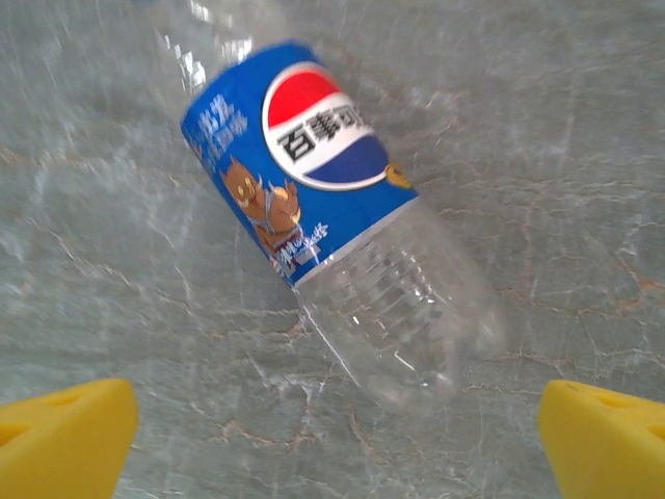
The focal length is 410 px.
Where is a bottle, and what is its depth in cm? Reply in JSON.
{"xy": [384, 281], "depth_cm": 13.9}
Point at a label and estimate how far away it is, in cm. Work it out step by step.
Position in the image: (287, 148)
Edge pixels: (231, 69), (353, 240)
Span in the image = √((353 − 231)² + (240 − 69)²) = 210 px
Real span ≈ 7.5 cm
Distance from the camera = focal length × real span / span in the image = 410 × 7.5 / 210 = 14.6 cm
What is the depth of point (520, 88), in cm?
21.4
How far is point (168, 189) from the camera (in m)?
0.189
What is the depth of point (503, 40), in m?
0.218
